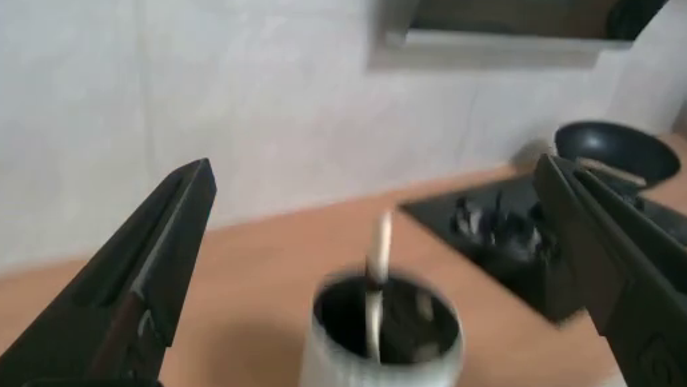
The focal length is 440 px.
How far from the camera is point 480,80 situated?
1082 millimetres

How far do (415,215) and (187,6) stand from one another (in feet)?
2.056

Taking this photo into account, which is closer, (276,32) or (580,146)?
(276,32)

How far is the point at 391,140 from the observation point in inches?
41.91

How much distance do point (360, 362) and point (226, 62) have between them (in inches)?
22.63

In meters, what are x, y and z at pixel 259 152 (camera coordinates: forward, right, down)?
(0.880, -0.170, -0.082)

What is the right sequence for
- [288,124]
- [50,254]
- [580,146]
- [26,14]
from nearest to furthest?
1. [26,14]
2. [50,254]
3. [288,124]
4. [580,146]

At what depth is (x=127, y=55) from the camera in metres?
0.658

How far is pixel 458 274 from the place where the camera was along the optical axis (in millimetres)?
837

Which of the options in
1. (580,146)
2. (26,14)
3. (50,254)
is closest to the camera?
(26,14)

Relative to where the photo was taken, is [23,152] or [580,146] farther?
[580,146]

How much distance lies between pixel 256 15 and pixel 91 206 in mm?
432

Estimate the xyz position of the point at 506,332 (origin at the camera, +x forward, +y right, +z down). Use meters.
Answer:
(0.711, 0.266, 0.228)

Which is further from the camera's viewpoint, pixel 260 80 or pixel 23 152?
pixel 260 80

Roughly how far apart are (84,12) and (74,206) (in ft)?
1.033

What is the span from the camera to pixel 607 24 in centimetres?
102.3

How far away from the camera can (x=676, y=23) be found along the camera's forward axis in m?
1.408

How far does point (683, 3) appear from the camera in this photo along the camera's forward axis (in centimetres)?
137.0

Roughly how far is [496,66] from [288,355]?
87.4 centimetres

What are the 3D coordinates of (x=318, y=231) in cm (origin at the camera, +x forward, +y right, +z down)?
(88.8, -5.2, 7.7)

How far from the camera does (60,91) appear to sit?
632 millimetres

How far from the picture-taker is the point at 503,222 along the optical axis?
1.018 metres

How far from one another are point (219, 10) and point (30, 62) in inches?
11.02
